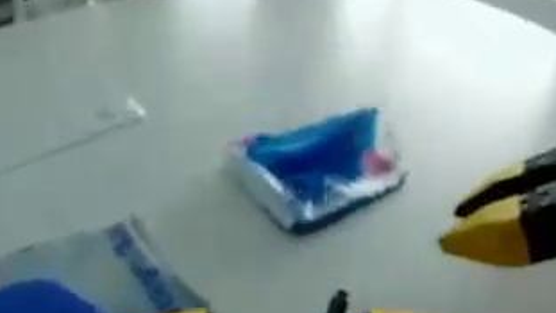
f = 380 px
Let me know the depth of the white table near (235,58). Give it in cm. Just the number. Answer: 53.1
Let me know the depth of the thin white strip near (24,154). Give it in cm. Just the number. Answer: 30.6
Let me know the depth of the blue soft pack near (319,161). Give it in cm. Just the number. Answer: 30.4
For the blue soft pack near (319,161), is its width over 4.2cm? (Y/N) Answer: Y
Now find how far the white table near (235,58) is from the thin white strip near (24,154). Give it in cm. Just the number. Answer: 32.1
